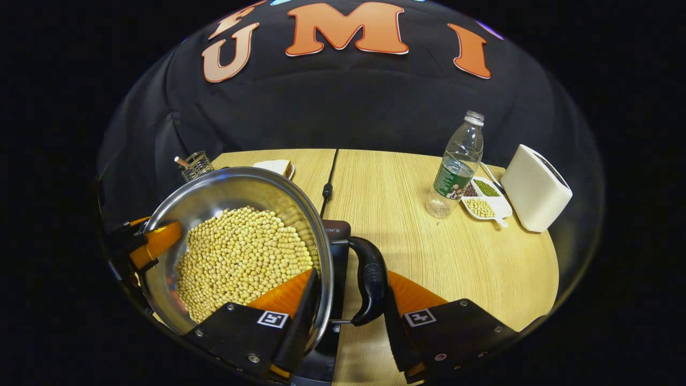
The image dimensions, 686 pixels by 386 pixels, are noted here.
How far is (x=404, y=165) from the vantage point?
1.513 feet

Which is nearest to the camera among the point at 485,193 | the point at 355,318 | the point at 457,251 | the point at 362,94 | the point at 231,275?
the point at 355,318

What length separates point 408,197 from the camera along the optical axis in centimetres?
35.5

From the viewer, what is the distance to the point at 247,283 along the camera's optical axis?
0.486ft

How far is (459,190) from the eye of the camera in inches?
9.58

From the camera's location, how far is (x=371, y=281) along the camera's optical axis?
4.27 inches

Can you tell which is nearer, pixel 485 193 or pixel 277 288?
pixel 277 288

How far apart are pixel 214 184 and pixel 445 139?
2.217ft

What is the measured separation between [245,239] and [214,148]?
2.095 feet

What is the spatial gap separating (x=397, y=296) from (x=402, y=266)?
0.548 feet

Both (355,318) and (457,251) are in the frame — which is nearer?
(355,318)

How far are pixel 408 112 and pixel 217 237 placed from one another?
1.976 ft

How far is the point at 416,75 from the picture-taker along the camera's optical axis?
1.175 ft

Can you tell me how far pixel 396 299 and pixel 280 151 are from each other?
57.9cm

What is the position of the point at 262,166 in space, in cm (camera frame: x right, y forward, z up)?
(-20.3, 39.0, 8.5)

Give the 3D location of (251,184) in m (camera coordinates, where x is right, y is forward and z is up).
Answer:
(-0.116, 0.194, 0.018)

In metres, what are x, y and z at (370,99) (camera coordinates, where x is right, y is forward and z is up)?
(0.080, 0.435, 0.334)

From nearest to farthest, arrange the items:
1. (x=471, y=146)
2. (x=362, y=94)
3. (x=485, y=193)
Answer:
(x=471, y=146)
(x=485, y=193)
(x=362, y=94)

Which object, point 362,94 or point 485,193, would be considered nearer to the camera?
point 485,193

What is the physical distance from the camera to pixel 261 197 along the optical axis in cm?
20.4

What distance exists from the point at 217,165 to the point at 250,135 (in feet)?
0.579

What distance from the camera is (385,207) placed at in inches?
13.12

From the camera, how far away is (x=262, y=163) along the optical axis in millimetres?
407
